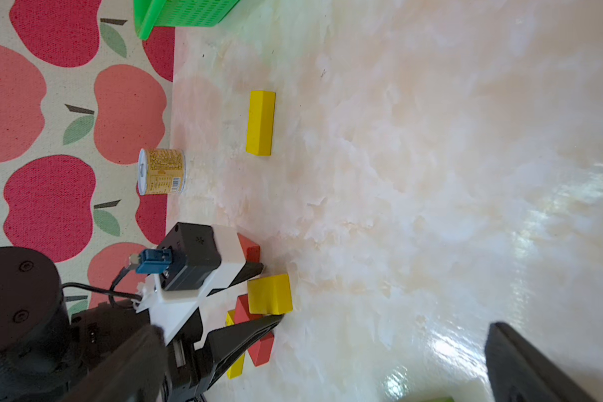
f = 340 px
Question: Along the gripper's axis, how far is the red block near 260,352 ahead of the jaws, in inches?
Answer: 5.9 inches

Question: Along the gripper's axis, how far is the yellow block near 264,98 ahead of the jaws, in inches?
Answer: 10.3 inches

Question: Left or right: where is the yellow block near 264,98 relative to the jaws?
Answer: left

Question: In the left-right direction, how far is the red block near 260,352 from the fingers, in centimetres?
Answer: left 5.8 centimetres

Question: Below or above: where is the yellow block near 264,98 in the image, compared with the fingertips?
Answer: above

